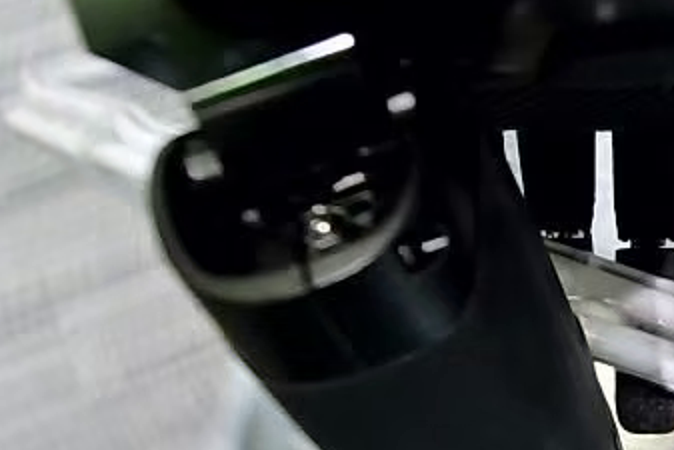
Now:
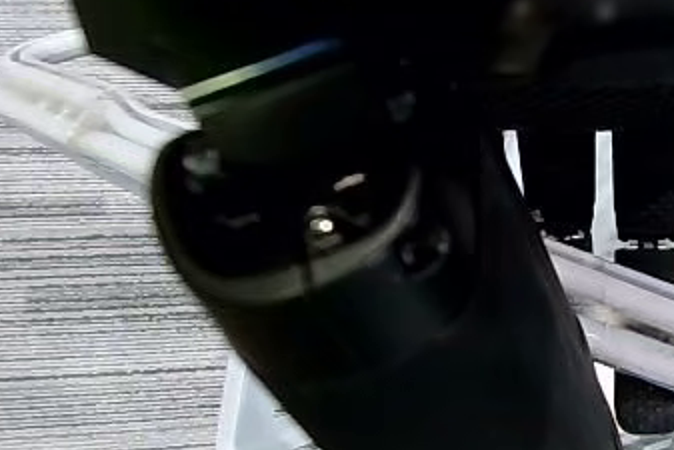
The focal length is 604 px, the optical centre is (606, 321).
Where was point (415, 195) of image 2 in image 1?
on the gripper
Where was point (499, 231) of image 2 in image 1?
on the gripper
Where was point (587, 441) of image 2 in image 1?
on the gripper
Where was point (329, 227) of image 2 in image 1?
on the gripper
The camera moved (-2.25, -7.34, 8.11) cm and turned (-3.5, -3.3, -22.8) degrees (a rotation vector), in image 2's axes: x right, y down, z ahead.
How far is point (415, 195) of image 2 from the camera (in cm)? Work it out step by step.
Same point in image 1: it moves with the camera, so can't triangulate
Estimated depth ≈ 5.2 cm
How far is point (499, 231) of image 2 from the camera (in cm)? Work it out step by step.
Same point in image 1: it moves with the camera, so can't triangulate
Estimated depth ≈ 5.9 cm
